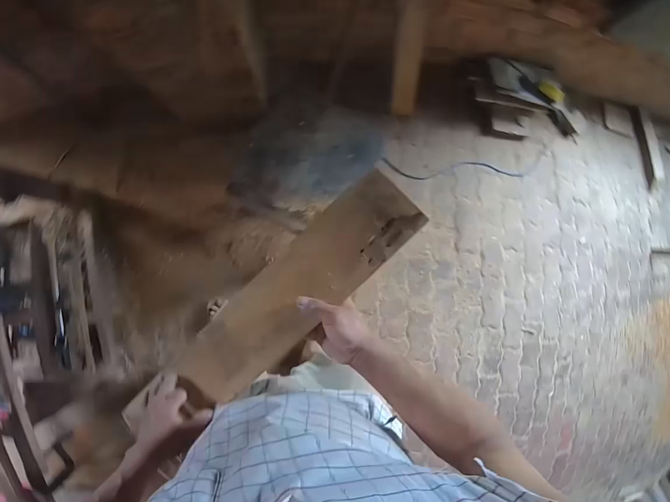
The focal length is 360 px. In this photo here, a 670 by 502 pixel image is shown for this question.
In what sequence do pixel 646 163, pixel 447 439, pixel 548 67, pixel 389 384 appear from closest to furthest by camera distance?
1. pixel 447 439
2. pixel 389 384
3. pixel 548 67
4. pixel 646 163

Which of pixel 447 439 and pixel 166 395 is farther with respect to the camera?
pixel 166 395

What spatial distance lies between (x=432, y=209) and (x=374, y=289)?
39.8cm

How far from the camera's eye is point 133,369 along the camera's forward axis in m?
1.275

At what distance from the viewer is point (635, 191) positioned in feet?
5.016

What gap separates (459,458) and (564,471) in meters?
1.991

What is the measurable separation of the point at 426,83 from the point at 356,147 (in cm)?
62.1

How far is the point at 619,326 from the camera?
4.999 ft

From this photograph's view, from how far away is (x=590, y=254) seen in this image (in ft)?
4.914

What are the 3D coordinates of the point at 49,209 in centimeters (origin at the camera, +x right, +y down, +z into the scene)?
(-108.5, -16.6, 105.4)

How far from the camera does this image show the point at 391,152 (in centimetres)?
142.4

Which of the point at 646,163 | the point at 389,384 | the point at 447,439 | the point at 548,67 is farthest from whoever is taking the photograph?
the point at 646,163

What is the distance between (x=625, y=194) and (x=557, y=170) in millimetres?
573

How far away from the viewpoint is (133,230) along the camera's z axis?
4.256 ft

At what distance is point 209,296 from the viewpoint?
1.315 meters

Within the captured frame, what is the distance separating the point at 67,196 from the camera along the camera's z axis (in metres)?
1.059

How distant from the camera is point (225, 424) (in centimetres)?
40.0

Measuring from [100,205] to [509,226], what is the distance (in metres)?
1.759

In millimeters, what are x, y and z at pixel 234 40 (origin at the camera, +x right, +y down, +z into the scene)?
(-249, -539, 780)

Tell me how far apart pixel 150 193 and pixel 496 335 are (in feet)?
5.134

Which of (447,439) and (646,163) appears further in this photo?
(646,163)

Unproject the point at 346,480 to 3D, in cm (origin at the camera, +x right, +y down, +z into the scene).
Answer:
(1.2, 18.8, 25.3)

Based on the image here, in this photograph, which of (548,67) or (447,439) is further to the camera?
(548,67)
